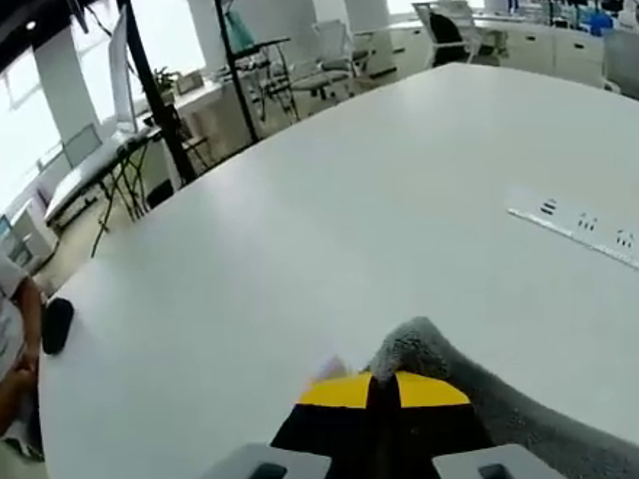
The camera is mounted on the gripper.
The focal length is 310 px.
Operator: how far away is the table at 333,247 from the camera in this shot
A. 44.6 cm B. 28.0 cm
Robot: B
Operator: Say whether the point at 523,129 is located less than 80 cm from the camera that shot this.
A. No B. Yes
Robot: B
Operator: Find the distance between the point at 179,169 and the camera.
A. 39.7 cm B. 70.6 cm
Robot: B
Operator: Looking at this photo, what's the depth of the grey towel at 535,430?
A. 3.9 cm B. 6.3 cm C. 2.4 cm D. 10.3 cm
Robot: D
